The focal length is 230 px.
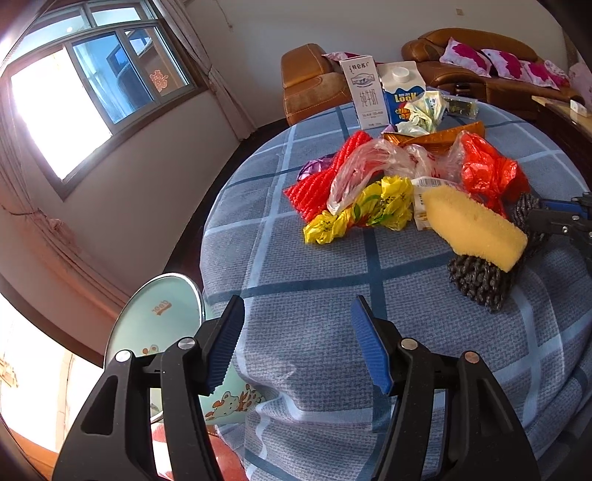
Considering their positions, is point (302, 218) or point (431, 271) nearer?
point (431, 271)

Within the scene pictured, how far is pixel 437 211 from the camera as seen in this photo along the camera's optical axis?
13.9 centimetres

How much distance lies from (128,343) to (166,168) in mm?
1446

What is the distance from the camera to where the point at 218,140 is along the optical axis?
2006 mm

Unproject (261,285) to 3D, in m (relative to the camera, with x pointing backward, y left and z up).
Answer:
(-0.198, 0.030, -0.037)

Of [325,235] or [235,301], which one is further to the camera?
[325,235]

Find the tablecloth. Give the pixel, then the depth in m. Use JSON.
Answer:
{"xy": [315, 266], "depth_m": 0.198}

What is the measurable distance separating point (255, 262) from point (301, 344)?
101 millimetres

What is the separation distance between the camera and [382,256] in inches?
7.14

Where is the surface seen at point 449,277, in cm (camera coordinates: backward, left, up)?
(-14.2, -11.4, -2.6)

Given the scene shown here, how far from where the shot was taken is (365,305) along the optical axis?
10.4cm

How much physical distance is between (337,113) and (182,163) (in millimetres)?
1491

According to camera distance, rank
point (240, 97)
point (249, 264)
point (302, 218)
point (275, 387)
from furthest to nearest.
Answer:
point (240, 97)
point (302, 218)
point (249, 264)
point (275, 387)

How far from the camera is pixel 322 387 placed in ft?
0.383

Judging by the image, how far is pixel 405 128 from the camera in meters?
0.230

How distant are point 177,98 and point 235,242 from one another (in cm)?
198.8

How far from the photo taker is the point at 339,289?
0.173 meters

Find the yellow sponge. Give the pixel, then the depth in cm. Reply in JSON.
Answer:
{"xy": [477, 228], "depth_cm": 10.8}

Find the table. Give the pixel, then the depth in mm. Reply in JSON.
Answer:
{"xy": [307, 344], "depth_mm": 143}

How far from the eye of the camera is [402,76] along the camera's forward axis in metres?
0.254
